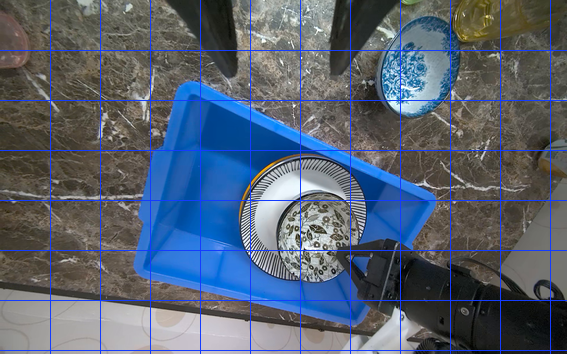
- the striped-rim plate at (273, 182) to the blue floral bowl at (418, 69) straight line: 28.3 cm.
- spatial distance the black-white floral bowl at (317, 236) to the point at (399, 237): 12.9 cm.
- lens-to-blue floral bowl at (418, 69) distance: 31.1 cm.
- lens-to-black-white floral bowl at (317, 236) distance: 31.4 cm.
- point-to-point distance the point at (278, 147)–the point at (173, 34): 20.2 cm.
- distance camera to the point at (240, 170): 32.9 cm.
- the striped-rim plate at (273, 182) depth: 30.3 cm.
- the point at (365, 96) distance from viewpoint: 32.8 cm.
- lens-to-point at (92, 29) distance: 25.6 cm.
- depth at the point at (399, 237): 31.2 cm.
